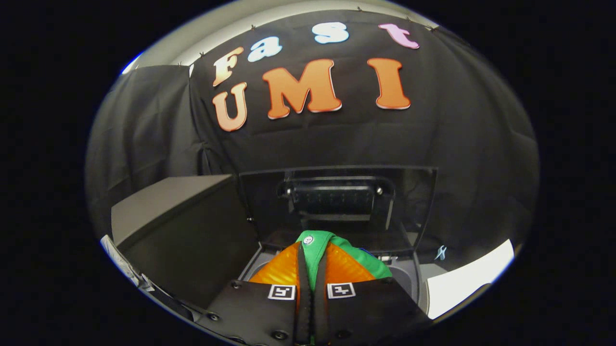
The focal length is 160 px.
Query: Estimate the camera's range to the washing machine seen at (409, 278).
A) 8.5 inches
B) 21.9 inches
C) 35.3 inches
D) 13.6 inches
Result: A
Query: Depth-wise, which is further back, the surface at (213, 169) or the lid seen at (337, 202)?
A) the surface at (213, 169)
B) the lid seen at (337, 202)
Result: A
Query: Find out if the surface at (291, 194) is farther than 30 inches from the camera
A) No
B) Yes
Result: A
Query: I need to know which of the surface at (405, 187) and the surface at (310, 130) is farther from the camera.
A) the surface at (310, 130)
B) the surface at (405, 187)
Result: A
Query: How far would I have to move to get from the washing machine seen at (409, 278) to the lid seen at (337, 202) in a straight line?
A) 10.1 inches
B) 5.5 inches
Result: A
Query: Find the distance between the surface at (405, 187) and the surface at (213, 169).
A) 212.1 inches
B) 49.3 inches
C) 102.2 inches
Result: B
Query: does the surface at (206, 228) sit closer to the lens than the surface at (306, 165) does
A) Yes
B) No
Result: A
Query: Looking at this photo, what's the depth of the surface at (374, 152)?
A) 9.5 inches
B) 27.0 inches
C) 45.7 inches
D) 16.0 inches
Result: B
